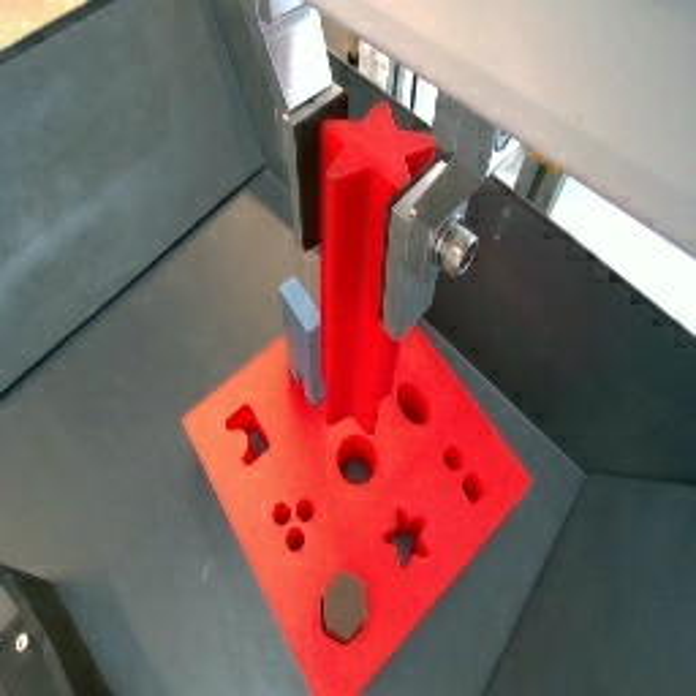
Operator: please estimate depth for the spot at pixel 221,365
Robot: About 18.6 in
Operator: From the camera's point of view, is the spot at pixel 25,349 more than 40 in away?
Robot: No
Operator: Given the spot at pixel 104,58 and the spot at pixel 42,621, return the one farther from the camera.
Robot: The spot at pixel 104,58
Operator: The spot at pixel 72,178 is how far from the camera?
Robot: About 18.6 in
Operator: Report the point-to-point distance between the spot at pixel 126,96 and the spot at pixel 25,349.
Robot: About 9.6 in
